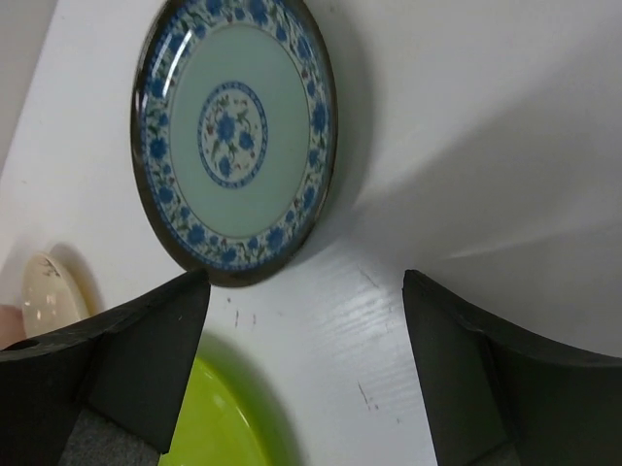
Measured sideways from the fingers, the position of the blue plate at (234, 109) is 1.5 inches to the left.
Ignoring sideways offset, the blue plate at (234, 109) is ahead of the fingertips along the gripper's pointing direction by 3.6 inches.
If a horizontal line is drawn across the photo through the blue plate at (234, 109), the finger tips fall below it.
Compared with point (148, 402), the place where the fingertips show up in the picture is higher.
